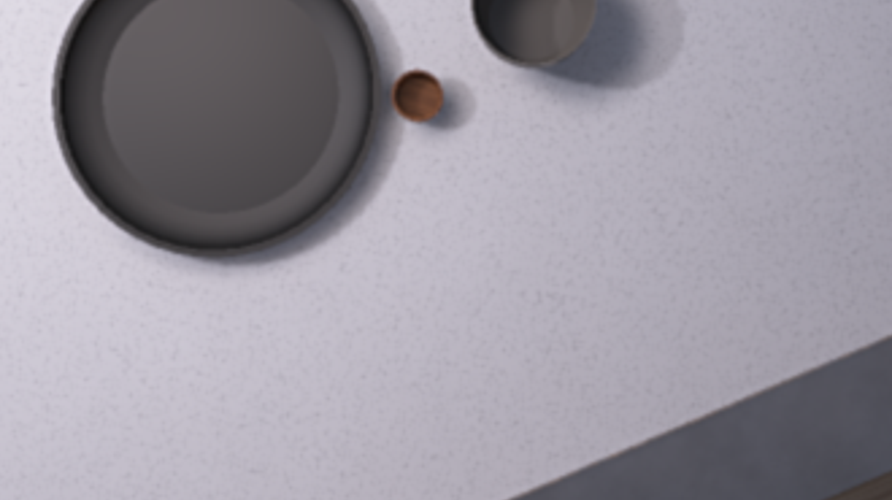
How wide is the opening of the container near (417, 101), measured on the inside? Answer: 1.0 inches
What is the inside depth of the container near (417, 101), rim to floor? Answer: 0.6 inches
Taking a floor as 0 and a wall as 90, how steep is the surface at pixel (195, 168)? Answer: 0°
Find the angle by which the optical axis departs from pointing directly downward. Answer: 3°
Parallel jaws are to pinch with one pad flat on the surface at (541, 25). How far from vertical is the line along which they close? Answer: 0°
